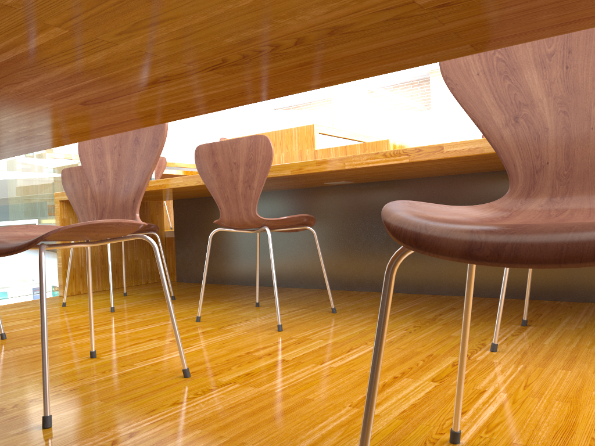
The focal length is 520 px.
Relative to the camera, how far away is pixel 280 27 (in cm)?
46

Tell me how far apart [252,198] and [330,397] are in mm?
937

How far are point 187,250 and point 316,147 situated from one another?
3.63 feet

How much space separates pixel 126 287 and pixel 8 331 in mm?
1308

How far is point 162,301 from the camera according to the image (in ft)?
8.57

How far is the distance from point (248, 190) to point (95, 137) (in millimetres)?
935

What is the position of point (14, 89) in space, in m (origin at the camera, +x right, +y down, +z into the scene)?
(-0.34, -0.16, 0.62)

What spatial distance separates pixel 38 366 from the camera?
1.47 meters

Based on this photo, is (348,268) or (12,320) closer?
(12,320)

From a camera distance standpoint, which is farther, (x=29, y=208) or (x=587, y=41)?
(x=29, y=208)

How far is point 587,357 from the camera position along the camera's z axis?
131 centimetres

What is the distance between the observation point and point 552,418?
94 cm

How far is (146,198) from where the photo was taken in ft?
10.3

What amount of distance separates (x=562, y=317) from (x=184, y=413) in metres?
1.38

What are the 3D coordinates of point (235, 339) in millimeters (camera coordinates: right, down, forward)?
(-205, 383, 1695)

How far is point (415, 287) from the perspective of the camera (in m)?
2.48

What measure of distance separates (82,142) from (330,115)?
6.76 m

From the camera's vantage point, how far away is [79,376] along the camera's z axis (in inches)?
53.3

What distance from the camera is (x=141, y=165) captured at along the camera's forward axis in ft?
4.39

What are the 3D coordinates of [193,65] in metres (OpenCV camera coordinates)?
(-0.11, -0.17, 0.56)

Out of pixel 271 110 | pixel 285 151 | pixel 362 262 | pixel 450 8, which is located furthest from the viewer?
pixel 271 110

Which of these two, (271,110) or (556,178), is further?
(271,110)

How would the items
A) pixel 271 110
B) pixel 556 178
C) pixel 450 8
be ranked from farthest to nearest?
1. pixel 271 110
2. pixel 556 178
3. pixel 450 8
